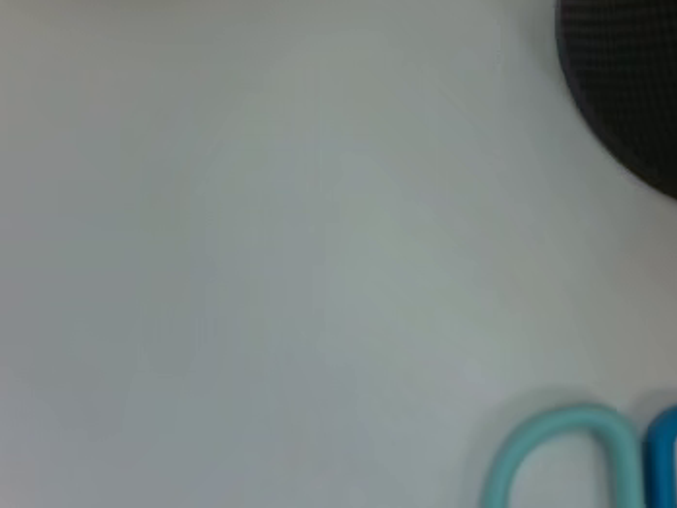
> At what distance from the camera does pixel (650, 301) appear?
20.1 cm.
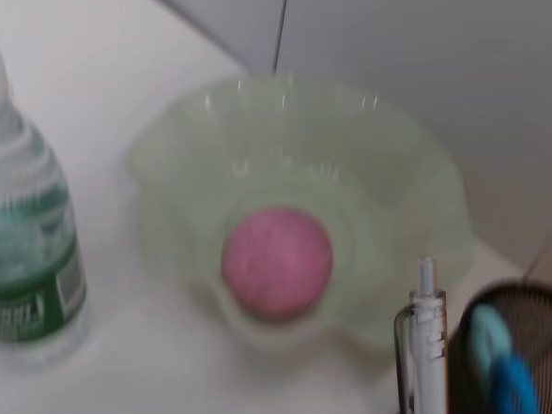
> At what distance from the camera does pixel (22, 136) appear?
22.8 cm.
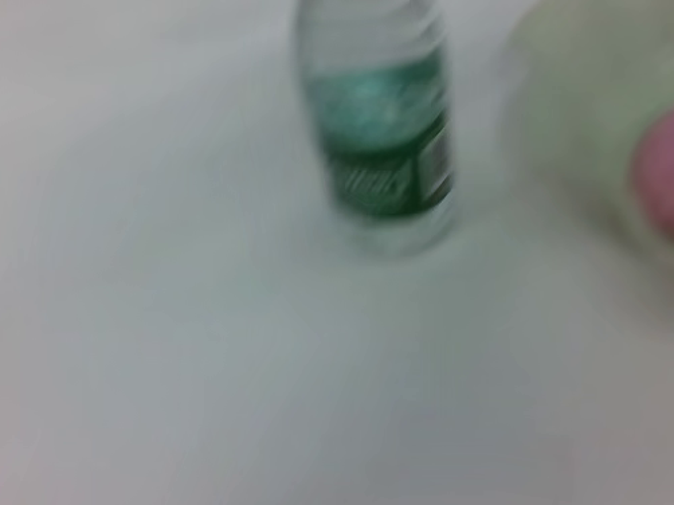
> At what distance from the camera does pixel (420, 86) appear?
30.0 cm.
